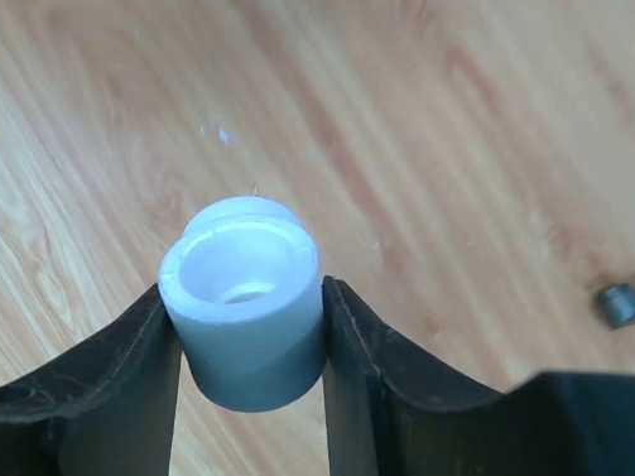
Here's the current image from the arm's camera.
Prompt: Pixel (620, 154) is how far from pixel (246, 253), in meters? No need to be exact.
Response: 0.33 m

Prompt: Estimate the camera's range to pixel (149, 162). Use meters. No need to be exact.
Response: 0.31 m

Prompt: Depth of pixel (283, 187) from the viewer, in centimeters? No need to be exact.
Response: 33 cm

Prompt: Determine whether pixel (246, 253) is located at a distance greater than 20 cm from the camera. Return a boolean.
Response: false

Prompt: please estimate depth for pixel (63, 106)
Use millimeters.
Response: 303 mm

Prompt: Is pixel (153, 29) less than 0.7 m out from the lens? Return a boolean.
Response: true

